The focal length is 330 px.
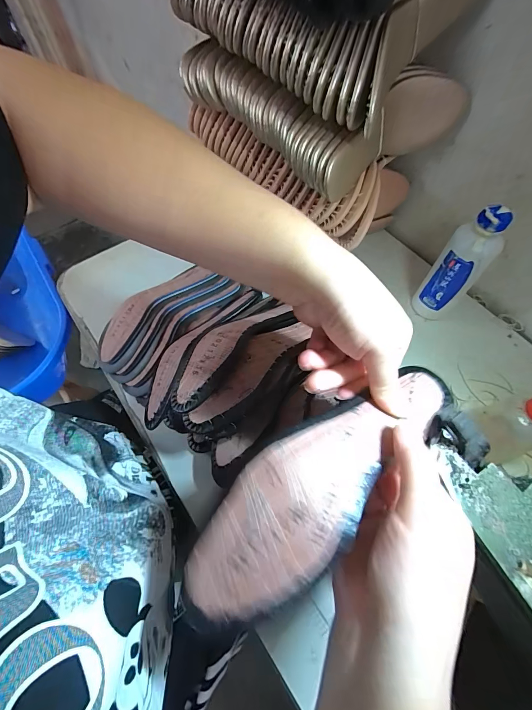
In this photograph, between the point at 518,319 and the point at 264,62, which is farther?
the point at 518,319

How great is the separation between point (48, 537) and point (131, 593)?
0.059m

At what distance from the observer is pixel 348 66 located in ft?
0.882

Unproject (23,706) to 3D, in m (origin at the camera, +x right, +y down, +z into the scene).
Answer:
(-0.092, 0.134, 0.124)

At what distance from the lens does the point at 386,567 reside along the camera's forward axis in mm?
168

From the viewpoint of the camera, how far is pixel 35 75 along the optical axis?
19.1cm

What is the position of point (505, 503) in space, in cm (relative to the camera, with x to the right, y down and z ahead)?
(16.0, 9.9, 21.7)

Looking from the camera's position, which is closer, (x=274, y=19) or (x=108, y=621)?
(x=108, y=621)

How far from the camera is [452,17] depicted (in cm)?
30.6

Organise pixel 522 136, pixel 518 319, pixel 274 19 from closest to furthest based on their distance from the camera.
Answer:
pixel 274 19 < pixel 522 136 < pixel 518 319

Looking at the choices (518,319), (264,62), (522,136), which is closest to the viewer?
(264,62)

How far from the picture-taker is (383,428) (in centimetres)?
22.8

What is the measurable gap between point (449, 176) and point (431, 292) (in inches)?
6.25

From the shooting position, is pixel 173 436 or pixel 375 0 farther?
pixel 173 436

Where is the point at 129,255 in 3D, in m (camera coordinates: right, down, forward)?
(-0.237, -0.173, 0.566)

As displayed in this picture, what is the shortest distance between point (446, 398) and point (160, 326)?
35.9cm

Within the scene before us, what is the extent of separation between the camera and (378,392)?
0.231m

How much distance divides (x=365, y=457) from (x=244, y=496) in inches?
3.22

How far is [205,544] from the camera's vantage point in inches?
7.49

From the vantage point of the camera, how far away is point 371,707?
0.482ft

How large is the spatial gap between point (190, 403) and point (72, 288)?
0.367 metres

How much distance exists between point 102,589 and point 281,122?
0.421 meters

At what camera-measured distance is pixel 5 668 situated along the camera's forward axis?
0.132 metres
